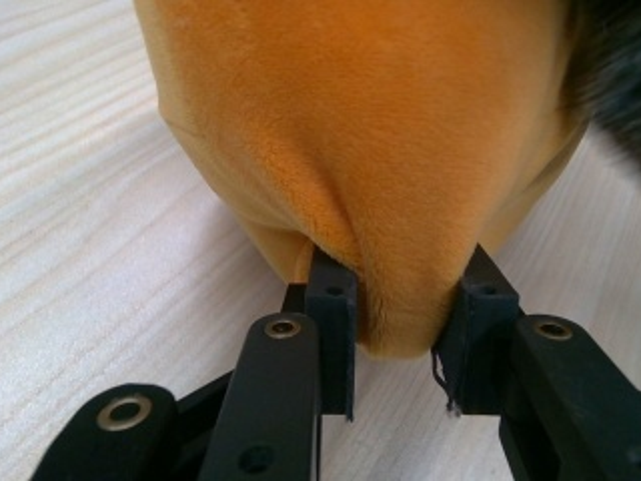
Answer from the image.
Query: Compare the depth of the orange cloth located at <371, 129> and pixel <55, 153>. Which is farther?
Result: pixel <55, 153>
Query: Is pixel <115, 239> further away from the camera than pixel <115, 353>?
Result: yes
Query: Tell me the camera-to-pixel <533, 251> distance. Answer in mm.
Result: 171 mm
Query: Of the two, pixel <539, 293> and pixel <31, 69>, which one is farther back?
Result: pixel <31, 69>
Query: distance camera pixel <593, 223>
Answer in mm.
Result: 187 mm
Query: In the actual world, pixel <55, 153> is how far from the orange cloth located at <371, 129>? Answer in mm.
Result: 140 mm
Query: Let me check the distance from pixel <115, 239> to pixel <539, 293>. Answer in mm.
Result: 152 mm
